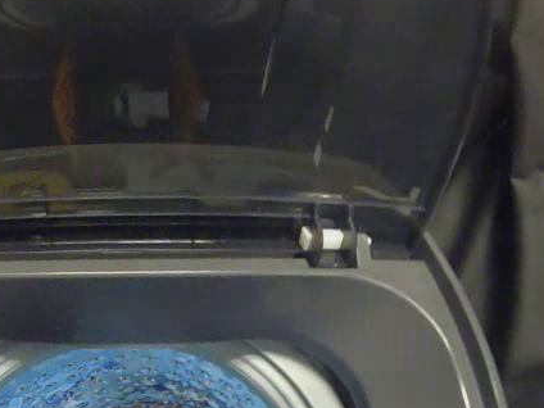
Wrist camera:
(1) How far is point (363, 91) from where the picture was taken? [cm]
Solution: 19.6 centimetres
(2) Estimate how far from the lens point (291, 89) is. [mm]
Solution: 192 millimetres
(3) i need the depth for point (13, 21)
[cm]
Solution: 14.3 centimetres
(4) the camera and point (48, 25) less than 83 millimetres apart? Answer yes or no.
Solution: no
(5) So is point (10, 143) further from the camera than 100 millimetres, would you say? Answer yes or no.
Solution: yes
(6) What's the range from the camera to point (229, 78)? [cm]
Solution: 18.5 centimetres
